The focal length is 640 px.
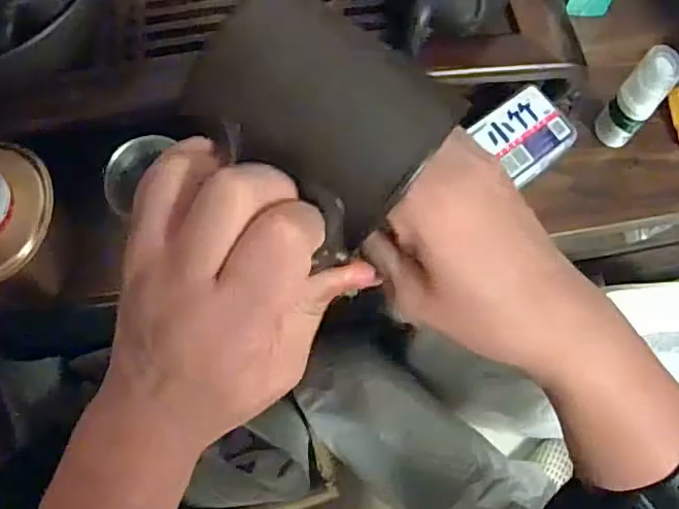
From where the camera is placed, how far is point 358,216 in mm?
241

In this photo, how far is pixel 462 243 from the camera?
0.227m

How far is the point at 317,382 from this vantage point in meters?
0.622

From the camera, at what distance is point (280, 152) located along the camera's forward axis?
0.234 m

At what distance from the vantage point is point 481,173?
0.771 ft
